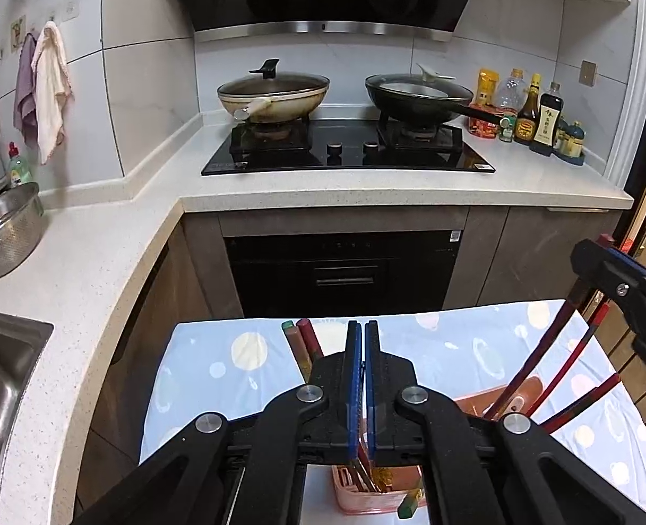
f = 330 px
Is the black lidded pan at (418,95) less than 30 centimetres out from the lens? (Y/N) N.
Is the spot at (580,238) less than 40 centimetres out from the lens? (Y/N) N.
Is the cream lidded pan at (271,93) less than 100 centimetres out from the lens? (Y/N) Y.
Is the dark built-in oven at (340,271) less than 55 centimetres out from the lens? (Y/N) N.
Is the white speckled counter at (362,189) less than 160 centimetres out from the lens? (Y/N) Y.
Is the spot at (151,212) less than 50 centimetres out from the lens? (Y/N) N.
